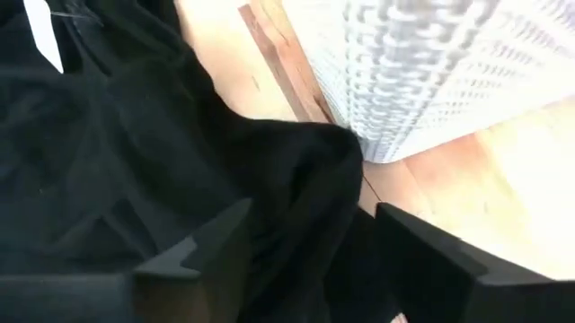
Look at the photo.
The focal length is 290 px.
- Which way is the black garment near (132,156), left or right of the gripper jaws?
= left
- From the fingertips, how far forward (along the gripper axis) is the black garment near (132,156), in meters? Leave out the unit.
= 0.077
